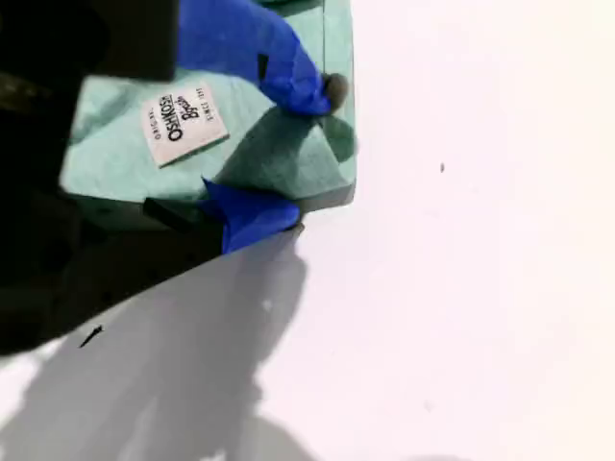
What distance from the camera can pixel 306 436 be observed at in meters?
0.091

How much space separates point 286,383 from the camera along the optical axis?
0.315 ft

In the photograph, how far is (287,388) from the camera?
0.096 metres

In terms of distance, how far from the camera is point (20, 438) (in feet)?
0.356

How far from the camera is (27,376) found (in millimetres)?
114

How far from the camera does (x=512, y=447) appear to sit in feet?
0.266

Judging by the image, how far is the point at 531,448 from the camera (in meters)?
0.080

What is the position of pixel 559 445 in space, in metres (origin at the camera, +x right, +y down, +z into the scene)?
(0.043, 0.046, 0.079)

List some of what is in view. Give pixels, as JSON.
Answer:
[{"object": "small white label", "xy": [185, 121]}]

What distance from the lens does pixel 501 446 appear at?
3.21 inches
